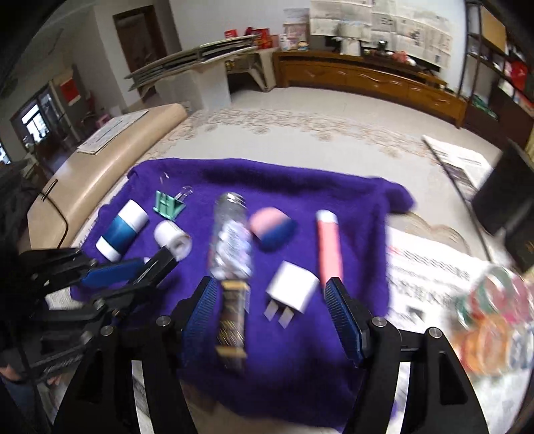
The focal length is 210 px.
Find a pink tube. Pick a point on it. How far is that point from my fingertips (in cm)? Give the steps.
Where the fingertips would meet: pixel (272, 285), depth ≈ 12.9 cm
Pink tube: pixel (330, 262), depth ≈ 15.9 cm
Forward = object depth - fingertip depth = 15.9 - 12.9 = 3.0 cm
Right of the fingertips ≈ 4.7 cm
Down from the fingertips ≈ -0.9 cm
Straight-line distance = √(forward² + right² + down²) = √(3.0² + 4.7² + (-0.9)²) = 5.6 cm
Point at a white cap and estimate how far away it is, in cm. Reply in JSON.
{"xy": [132, 213], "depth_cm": 19.9}
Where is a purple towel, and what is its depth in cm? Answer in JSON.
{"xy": [299, 377], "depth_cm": 11.8}
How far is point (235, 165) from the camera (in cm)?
21.8
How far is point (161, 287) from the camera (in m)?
0.17
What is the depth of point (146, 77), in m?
0.96
